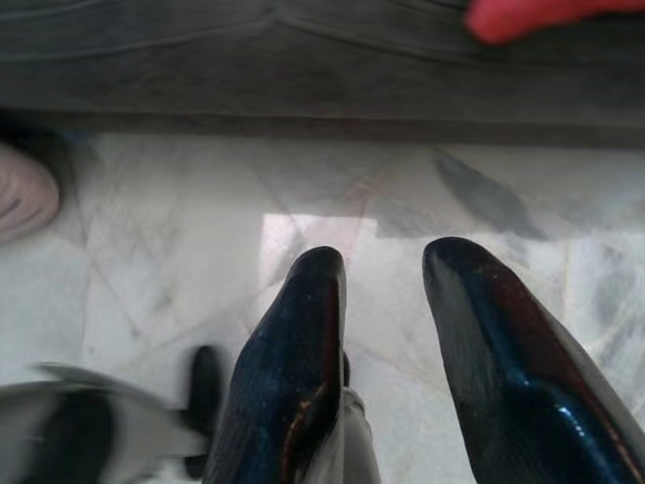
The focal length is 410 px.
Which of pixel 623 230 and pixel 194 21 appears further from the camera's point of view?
pixel 623 230

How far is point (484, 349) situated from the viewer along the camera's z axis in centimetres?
6.4

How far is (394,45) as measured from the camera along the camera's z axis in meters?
0.321

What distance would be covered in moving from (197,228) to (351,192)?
27.1 centimetres

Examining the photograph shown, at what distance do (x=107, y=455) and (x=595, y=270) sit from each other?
692 mm

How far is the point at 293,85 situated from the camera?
0.379m

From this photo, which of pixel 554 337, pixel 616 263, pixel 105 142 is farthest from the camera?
pixel 105 142

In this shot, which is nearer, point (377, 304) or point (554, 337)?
point (554, 337)

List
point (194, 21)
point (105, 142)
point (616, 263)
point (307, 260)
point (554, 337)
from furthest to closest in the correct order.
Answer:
point (105, 142) > point (616, 263) > point (194, 21) > point (307, 260) > point (554, 337)

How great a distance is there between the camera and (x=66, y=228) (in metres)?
0.723

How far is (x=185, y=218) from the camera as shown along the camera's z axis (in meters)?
0.708

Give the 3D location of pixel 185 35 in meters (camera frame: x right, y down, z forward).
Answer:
(-0.111, -0.161, 0.330)

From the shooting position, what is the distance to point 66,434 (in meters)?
0.283

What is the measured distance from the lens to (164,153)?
74.0 centimetres

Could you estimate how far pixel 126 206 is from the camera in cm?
72.1

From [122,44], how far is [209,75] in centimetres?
7.2

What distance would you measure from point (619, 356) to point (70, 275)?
907 mm

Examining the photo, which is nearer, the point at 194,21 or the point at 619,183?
the point at 194,21

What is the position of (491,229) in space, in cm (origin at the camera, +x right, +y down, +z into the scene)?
(27.3, -1.0, 66.5)

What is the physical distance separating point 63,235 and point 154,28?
1.760 feet

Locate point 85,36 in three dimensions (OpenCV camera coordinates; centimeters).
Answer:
(-19.5, -16.2, 33.4)

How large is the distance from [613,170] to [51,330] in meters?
0.983

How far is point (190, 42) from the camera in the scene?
335mm
